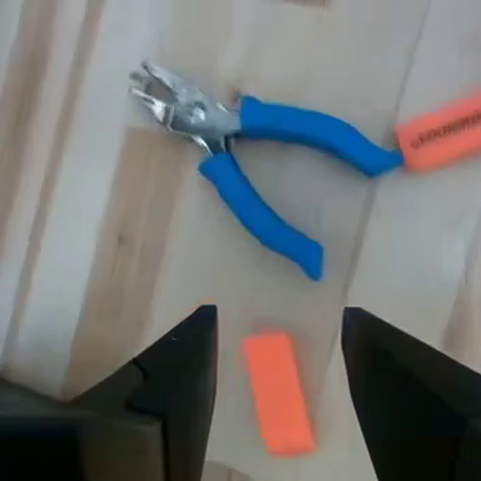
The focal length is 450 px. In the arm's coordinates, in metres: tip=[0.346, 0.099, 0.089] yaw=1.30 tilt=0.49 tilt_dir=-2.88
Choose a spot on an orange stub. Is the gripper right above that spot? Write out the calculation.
Orange stub: pixel (278, 392)
Where the gripper would land: (319, 299)
Gap right in the picture ≈ -0.018 m
Gap up in the picture ≈ -0.042 m
Picture right, in the arm's axes = (cos(yaw), sin(yaw)) = (cos(1.30), sin(1.30)) = (0.267, 0.964)
Picture up, in the arm's axes = (-sin(yaw), cos(yaw)) = (-0.964, 0.267)
Move = gap right × picture right + gap up × picture up = -0.018 × (0.267, 0.964) + (-0.042) × (-0.964, 0.267) = (0.036, -0.029) m
New position = tip + move = (0.346, 0.099) + (0.036, -0.029) = (0.382, 0.070) m
Distance to move = √(0.036² + (-0.029)²) = 0.046 m
Lined up (within 0.02 m)? 0.046 ≥ 0.02, so no
